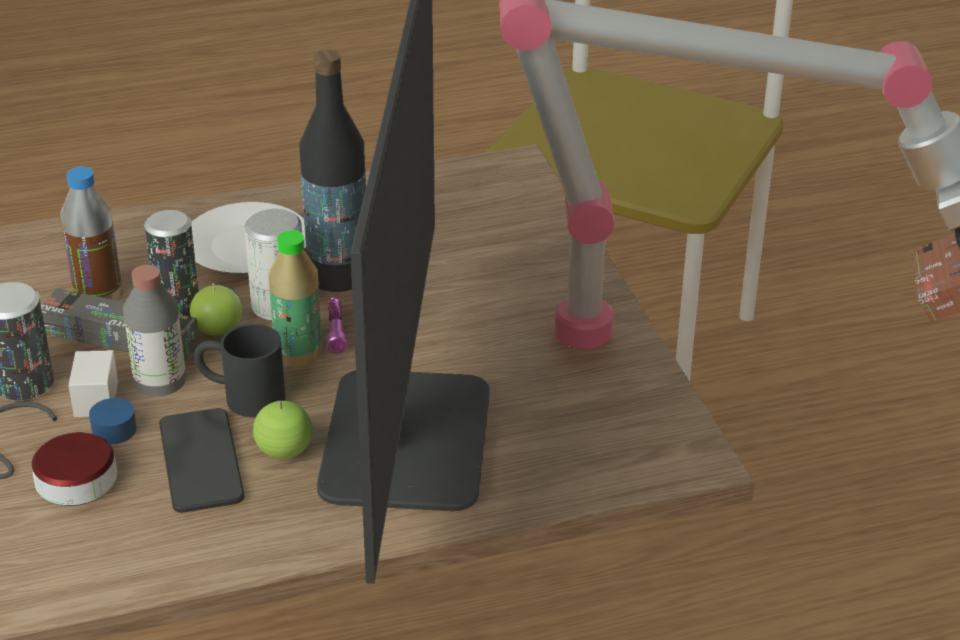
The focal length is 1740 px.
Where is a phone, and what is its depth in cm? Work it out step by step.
Location: (201, 460)
Opposite edges: (166, 465), (235, 454)
Apparent span = sqrt((235 - 166)^2 + (465 - 454)^2) = 70 px
Actual span ≈ 7.2 cm
Distance = focal length * actual span / apparent span = 1740 * 7.2 / 70 = 179.0 cm
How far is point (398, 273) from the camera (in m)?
1.67
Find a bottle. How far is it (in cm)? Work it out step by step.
Location: (90, 238)
Opposite edges: (64, 238), (113, 231)
Apparent span = sqrt((113 - 64)^2 + (238 - 231)^2) = 49 px
Actual span ≈ 5.7 cm
Distance = focal length * actual span / apparent span = 1740 * 5.7 / 49 = 202.4 cm
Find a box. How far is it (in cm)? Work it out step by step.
Location: (92, 380)
Opposite edges: (69, 384), (117, 384)
Apparent span = 117 - 69 = 48 px
Actual span ≈ 5.4 cm
Distance = focal length * actual span / apparent span = 1740 * 5.4 / 48 = 195.8 cm
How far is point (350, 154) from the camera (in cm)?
200.2
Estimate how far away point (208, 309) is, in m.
2.00
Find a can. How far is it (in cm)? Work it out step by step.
Location: (74, 469)
Opposite edges: (34, 477), (115, 460)
Apparent span = sqrt((115 - 34)^2 + (477 - 460)^2) = 83 px
Actual span ≈ 8.2 cm
Distance = focal length * actual span / apparent span = 1740 * 8.2 / 83 = 171.9 cm
